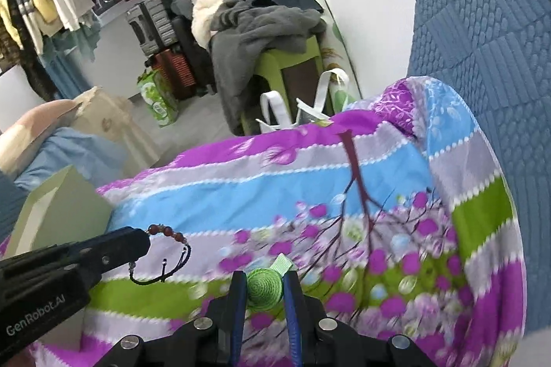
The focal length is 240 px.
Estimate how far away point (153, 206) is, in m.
0.30
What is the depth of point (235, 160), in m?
0.32
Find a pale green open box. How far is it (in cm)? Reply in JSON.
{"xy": [56, 206], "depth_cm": 22.6}
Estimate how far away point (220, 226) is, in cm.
26.4
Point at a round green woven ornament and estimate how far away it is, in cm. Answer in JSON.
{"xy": [264, 287], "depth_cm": 11.8}
